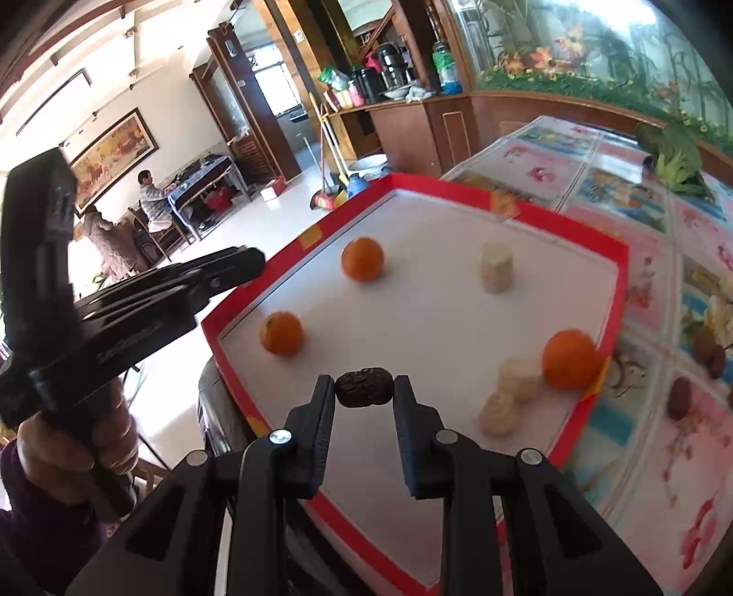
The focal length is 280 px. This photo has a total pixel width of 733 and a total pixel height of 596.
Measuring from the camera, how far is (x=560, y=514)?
0.043 m

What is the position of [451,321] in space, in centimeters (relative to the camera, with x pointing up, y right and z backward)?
(-0.7, 5.7, -17.7)

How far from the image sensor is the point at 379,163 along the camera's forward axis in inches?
64.46

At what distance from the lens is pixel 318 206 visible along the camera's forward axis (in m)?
2.213

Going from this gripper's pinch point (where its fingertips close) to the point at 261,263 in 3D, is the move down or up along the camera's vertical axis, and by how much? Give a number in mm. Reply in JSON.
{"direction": "up", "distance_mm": 63}

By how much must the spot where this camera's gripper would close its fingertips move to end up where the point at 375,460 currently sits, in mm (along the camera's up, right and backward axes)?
(-43, 6, -5)

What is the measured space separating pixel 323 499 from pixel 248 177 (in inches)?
172.12

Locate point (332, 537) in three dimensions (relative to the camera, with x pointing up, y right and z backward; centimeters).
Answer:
(-12.1, -1.6, -11.4)

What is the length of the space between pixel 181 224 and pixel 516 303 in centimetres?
378.6

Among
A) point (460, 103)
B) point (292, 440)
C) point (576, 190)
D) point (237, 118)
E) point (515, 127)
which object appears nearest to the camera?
point (292, 440)

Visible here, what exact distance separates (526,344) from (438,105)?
1.400 meters

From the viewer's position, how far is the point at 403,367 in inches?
6.54

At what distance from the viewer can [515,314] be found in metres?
0.165

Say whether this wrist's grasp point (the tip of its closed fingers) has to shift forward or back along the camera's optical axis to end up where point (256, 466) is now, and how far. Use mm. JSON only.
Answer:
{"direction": "back", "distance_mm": 67}

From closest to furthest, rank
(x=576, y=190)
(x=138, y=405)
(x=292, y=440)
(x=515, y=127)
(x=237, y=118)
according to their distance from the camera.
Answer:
(x=292, y=440) < (x=576, y=190) < (x=515, y=127) < (x=138, y=405) < (x=237, y=118)

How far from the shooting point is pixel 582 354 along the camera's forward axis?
0.351 ft

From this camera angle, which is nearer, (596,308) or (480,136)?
(596,308)

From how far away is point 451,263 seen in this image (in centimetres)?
21.1

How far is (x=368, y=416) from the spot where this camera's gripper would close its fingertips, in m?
0.033

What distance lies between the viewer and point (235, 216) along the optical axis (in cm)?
300.4

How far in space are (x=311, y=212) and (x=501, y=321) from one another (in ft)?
7.528

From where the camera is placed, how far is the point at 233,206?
3372 millimetres

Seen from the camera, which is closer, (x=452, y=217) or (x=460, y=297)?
(x=460, y=297)

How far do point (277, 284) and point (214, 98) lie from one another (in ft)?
15.907

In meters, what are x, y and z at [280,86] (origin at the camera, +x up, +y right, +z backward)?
(3.474, -1.288, -3.241)

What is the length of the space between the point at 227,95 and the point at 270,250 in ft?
10.183

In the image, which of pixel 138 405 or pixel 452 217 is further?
pixel 138 405
